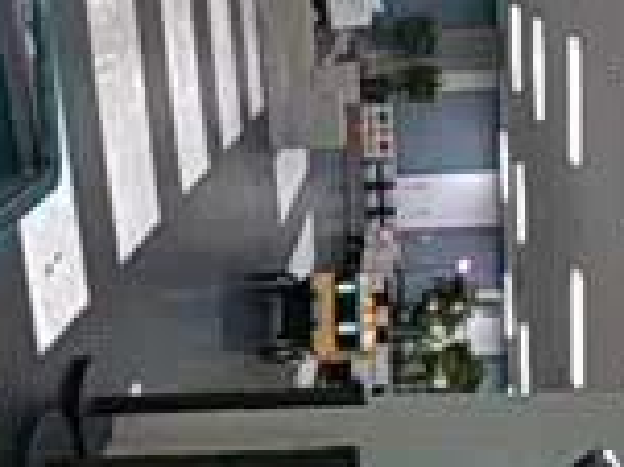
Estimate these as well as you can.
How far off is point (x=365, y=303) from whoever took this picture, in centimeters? 599.7 cm
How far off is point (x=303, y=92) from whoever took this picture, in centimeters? 692.0 cm
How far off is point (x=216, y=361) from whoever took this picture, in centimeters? 478.9 cm
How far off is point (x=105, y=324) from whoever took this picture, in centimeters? 311.9 cm
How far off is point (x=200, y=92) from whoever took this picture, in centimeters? 450.1 cm
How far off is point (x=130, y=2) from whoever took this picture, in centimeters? 344.5 cm
